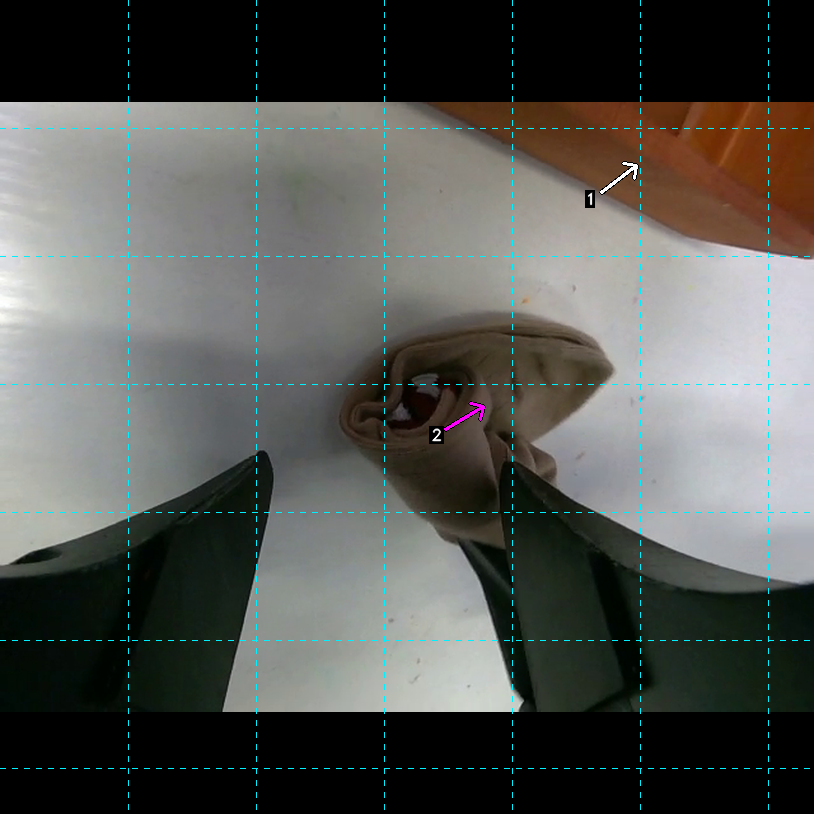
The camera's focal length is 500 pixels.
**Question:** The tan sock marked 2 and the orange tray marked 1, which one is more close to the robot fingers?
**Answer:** the tan sock

